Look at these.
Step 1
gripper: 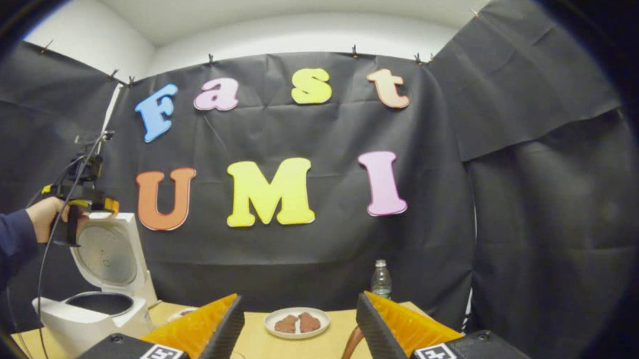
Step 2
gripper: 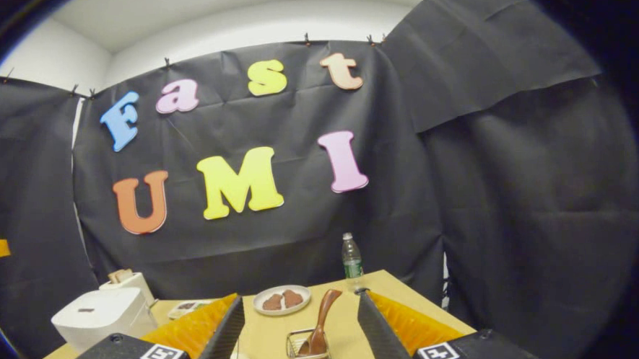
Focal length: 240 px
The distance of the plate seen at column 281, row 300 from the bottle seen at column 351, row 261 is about 27.3 cm.
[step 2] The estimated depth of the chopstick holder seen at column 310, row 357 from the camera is 28.1 cm.
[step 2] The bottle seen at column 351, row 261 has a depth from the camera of 68.3 cm.
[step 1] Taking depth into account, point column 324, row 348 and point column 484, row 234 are 82.4 cm apart.
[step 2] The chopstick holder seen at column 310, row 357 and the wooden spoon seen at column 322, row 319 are 8.8 cm apart.
